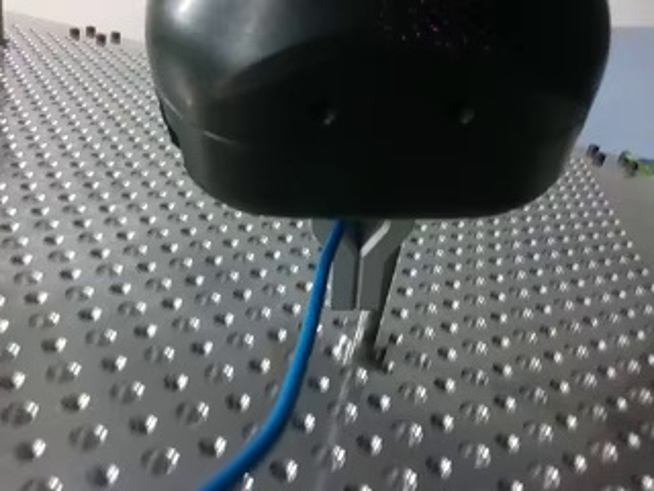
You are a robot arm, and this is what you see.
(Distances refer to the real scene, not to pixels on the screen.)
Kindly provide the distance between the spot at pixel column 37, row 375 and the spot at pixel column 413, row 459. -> About 10.9 cm
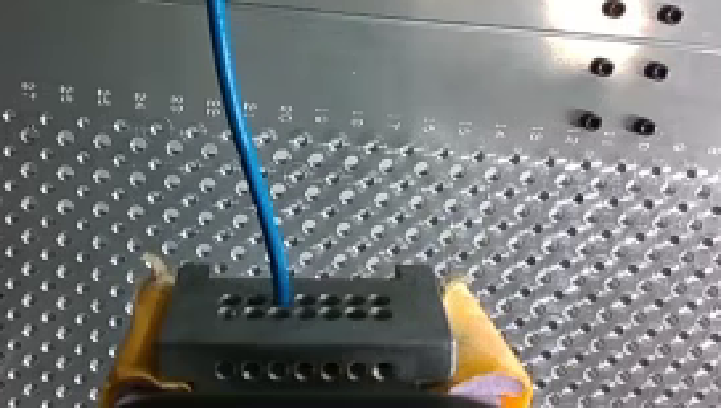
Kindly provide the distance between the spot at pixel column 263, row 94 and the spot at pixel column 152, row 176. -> About 7.8 cm
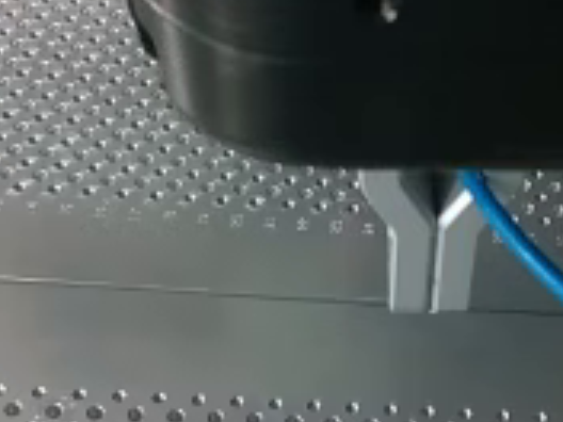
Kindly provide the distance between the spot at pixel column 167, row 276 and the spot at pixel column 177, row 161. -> About 9.1 cm
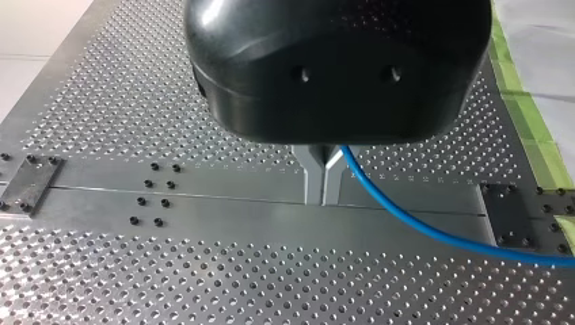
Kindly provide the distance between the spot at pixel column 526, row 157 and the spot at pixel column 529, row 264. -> About 18.4 cm
